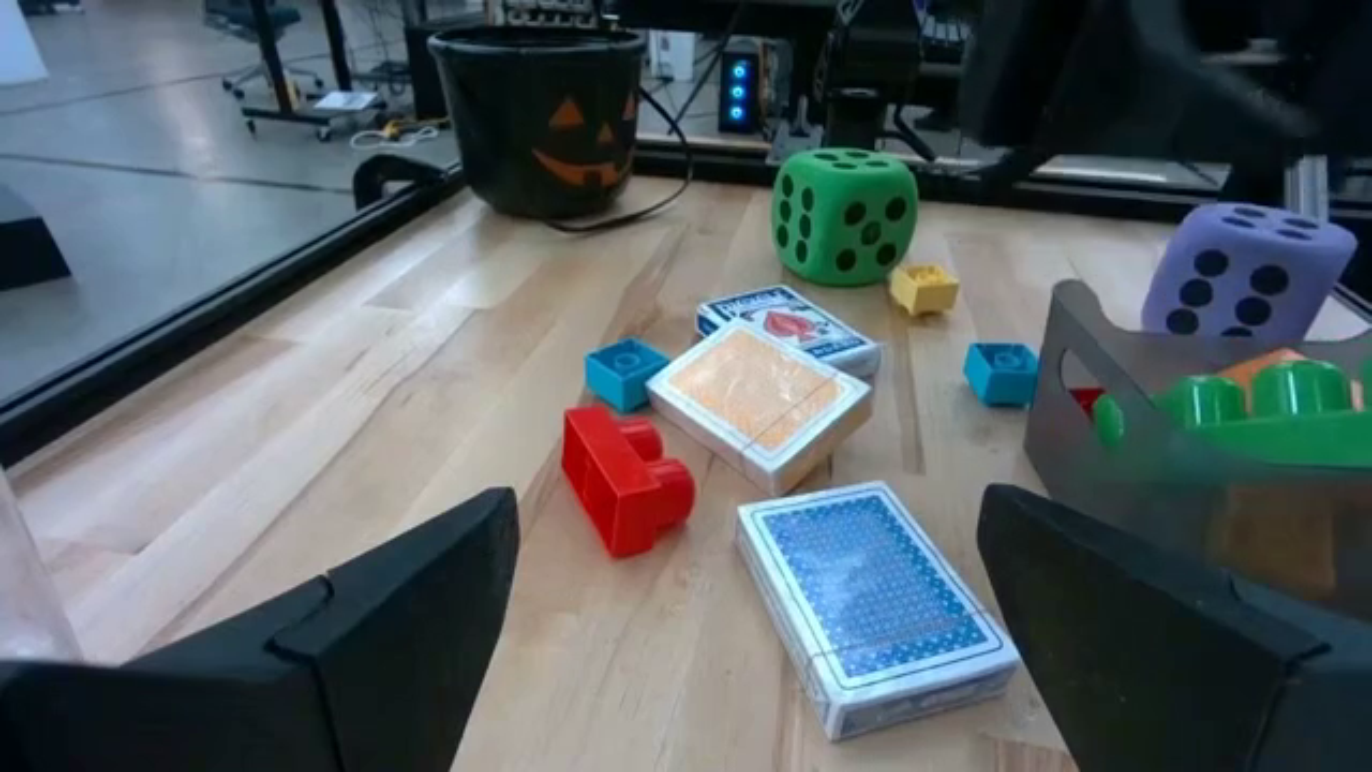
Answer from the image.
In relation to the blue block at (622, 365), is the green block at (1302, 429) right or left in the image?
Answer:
Right.
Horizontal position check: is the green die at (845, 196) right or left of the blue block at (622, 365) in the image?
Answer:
Right.
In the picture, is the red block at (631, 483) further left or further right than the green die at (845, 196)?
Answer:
Left.
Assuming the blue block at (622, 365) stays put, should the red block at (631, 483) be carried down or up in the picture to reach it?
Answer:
Up.
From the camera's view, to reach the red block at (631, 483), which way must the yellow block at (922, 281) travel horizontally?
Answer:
Left.
